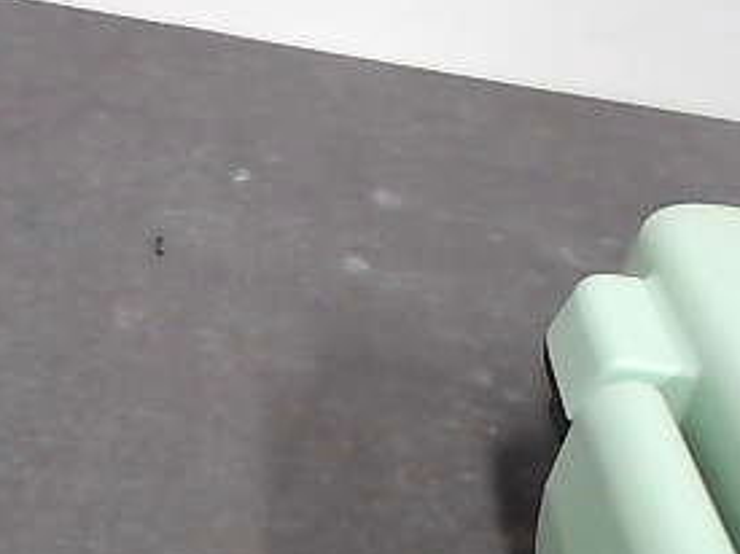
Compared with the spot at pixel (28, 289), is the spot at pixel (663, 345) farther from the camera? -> no
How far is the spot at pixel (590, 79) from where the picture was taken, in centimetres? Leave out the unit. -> 72.9
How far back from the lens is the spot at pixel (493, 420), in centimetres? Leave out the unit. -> 39.0
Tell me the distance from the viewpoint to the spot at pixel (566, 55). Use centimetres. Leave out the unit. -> 72.0
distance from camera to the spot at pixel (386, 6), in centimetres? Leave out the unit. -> 69.9
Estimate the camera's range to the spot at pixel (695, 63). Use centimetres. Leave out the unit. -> 72.8
